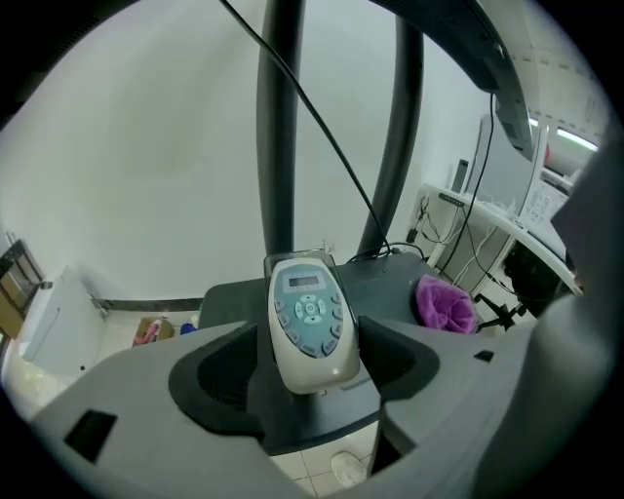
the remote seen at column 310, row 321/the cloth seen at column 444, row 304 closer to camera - The remote.
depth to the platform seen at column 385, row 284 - 24.7 cm.
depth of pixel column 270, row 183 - 17.6 cm.
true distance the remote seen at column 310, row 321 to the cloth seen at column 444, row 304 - 26.1 cm.
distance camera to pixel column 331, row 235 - 71.3 cm.
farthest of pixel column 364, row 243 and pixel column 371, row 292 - Pixel column 364, row 243.
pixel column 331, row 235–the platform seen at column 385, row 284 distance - 48.4 cm.
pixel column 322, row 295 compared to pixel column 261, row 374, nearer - Pixel column 322, row 295.
